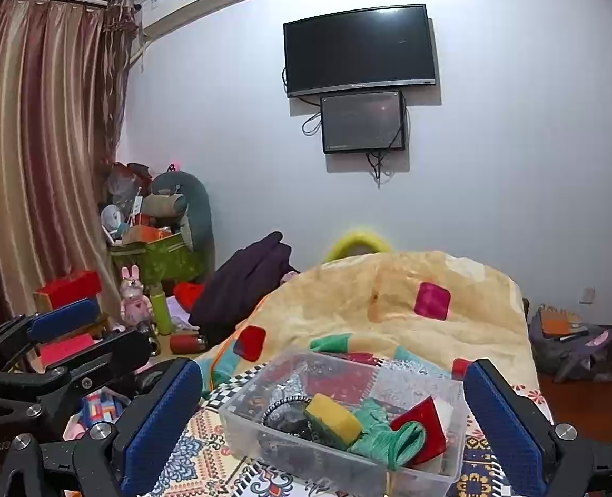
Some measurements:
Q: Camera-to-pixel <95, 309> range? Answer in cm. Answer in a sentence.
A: The z-distance from the camera to pixel <95, 309> is 20.3 cm.
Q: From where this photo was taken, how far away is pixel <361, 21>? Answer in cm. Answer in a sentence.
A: The photo places pixel <361, 21> at a depth of 126.6 cm.
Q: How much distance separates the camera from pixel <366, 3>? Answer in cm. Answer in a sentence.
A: The distance between the lens and pixel <366, 3> is 129.6 cm.
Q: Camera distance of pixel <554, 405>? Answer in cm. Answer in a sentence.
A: As far as I can tell, pixel <554, 405> is 88.5 cm from the camera.
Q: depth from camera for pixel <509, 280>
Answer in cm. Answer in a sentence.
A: In this image, the depth of pixel <509, 280> is roughly 77.7 cm.
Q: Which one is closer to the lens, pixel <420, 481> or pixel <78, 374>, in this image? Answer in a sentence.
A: Of the two, pixel <420, 481> and pixel <78, 374>, the one nearest the camera is pixel <78, 374>.
